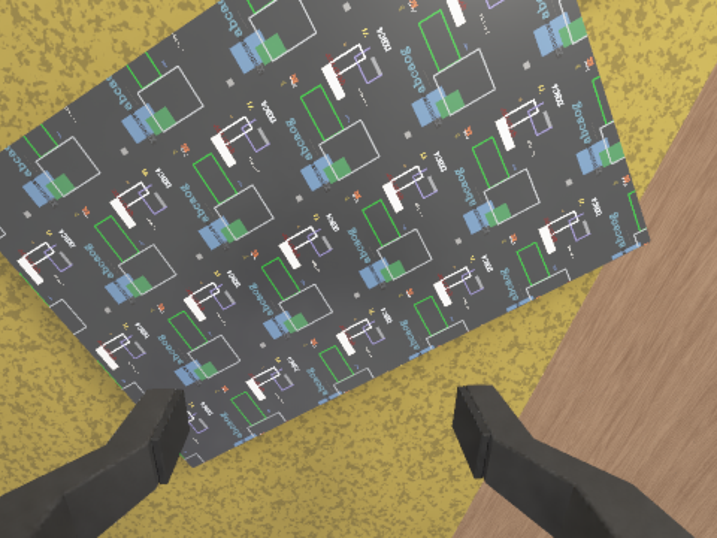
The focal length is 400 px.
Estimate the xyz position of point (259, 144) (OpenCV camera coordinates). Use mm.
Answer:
(-40, -50, 156)

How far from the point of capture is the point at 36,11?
0.151m

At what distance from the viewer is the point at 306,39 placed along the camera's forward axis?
0.146 meters

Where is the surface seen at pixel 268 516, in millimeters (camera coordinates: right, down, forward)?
(-58, 157, 249)

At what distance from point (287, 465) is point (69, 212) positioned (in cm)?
18.0

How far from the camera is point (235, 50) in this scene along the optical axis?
14.4cm

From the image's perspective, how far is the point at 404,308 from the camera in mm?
186

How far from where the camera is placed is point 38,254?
0.161 m

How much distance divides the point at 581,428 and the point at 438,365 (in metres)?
1.309

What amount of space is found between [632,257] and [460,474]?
3.565 ft

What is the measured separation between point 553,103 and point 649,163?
71mm

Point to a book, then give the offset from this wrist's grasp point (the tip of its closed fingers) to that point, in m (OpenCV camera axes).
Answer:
[312,198], offset (-0.007, -0.076, 0.033)

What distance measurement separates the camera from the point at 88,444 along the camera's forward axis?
8.65 inches

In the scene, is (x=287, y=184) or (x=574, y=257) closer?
(x=287, y=184)

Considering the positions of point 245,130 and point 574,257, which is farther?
point 574,257

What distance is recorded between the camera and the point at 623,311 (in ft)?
3.802

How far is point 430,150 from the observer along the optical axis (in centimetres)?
16.4
